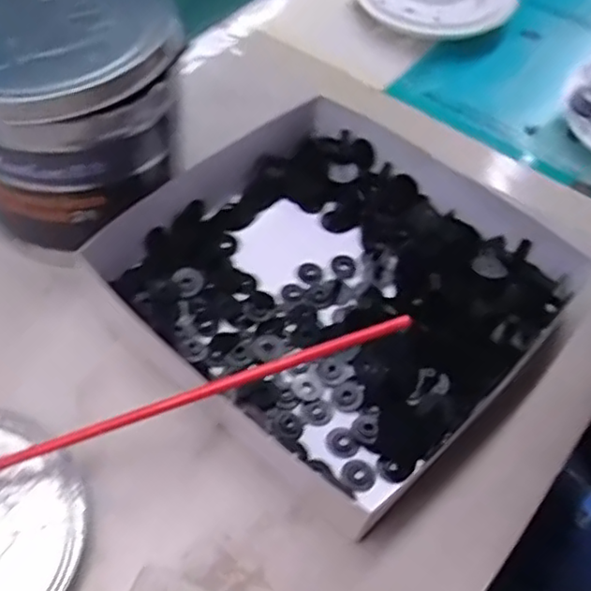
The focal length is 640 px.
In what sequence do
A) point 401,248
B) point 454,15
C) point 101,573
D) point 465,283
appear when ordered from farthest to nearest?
point 454,15, point 401,248, point 465,283, point 101,573

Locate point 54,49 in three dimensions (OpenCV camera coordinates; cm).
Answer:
(-11.8, -11.8, 32.3)

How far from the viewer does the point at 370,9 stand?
553 mm

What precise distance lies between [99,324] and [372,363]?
15.5cm

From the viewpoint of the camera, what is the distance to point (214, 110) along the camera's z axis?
0.516 meters

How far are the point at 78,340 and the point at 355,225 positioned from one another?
187 millimetres

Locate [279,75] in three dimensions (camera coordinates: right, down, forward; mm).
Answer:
(-14, -167, 524)

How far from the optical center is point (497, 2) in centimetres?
56.1

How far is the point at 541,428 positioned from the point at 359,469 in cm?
10.6

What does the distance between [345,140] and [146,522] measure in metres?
0.275

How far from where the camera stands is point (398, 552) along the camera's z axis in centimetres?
29.6

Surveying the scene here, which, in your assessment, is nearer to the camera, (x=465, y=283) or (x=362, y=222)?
(x=465, y=283)

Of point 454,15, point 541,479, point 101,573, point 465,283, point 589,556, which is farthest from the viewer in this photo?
point 454,15

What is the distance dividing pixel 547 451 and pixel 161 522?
20.5 cm

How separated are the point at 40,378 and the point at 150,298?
0.075 metres

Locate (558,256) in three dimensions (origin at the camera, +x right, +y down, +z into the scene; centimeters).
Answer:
(14.7, -2.0, 38.3)

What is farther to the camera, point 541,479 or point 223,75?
point 223,75

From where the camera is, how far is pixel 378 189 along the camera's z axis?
42.8 cm

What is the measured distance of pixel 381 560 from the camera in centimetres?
29.1

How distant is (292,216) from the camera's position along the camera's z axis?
1.403ft

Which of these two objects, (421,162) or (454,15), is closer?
(421,162)

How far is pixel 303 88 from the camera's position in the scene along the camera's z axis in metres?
0.517

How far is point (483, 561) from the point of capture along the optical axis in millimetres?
301
